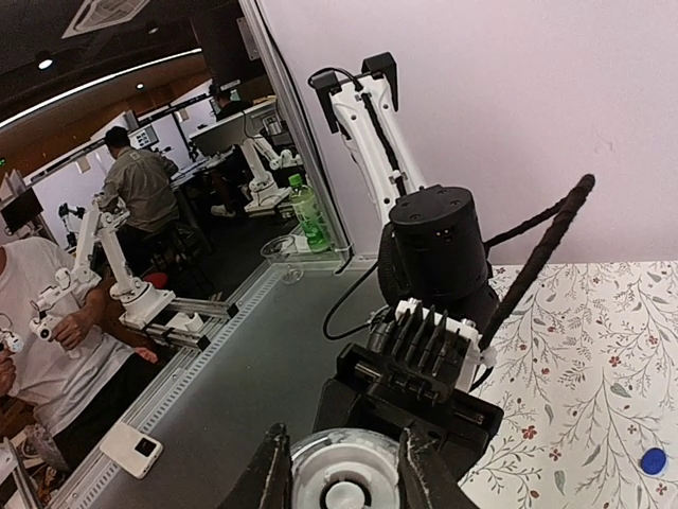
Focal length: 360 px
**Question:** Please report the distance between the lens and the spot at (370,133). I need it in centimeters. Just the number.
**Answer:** 33.1

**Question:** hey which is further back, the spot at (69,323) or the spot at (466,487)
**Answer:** spot at (69,323)

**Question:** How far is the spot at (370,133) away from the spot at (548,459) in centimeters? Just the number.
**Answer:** 40.7

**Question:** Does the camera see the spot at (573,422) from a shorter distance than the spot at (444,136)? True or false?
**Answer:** True.

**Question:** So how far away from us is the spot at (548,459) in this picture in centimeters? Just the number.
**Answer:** 31.8

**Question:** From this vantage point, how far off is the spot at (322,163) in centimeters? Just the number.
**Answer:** 76.4

